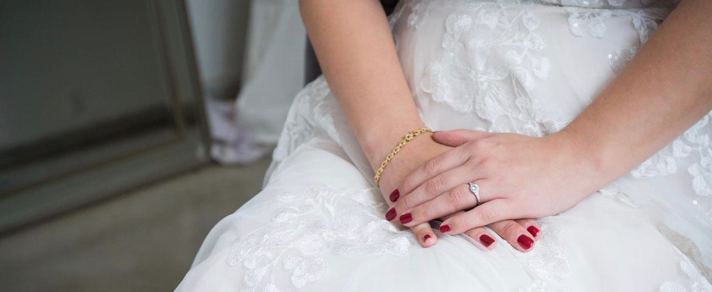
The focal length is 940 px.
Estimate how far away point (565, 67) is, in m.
0.770
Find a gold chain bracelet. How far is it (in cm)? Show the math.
Pixel: (397, 149)
Edges: (373, 179), (423, 128)
Apparent span = sqrt((423 - 373)^2 + (179 - 128)^2) = 71 px
Real span: about 6.2 cm
Depth = focal length * real span / apparent span = 940 * 6.2 / 71 = 82.1 cm
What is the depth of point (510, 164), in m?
0.730
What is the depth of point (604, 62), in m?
0.766
